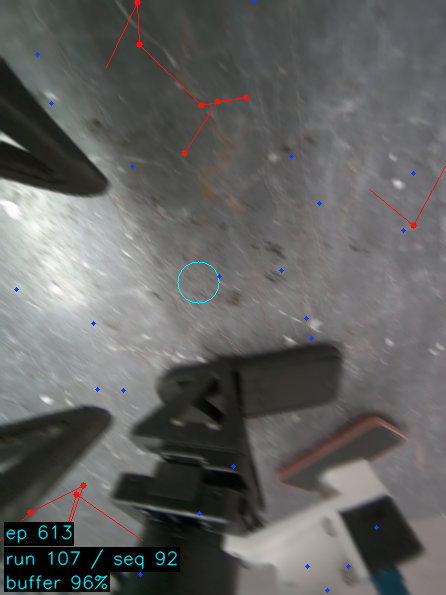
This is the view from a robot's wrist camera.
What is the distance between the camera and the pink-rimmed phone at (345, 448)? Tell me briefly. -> The depth of the pink-rimmed phone at (345, 448) is 29.1 centimetres.
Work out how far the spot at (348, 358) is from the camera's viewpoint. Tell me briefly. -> The spot at (348, 358) sits 23.0 centimetres from the camera.
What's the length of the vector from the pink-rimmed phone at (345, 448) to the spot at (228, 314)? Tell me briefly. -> The Euclidean distance from the pink-rimmed phone at (345, 448) to the spot at (228, 314) measures 23.6 centimetres.
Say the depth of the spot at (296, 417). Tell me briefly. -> The z-distance from the camera to the spot at (296, 417) is 26.7 centimetres.
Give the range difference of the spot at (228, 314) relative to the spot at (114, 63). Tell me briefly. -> The spot at (228, 314) is farther from the camera than the spot at (114, 63) by 7.3 centimetres.
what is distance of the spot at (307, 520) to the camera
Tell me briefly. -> The camera is separated from the spot at (307, 520) by 13.4 centimetres.
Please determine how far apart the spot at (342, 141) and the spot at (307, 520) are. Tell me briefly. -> The spot at (342, 141) and the spot at (307, 520) are 21.5 centimetres apart.
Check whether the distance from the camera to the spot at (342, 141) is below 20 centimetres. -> Yes.
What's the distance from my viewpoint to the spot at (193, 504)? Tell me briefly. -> Seen from the camera, the spot at (193, 504) lies at a depth of 12.4 centimetres.
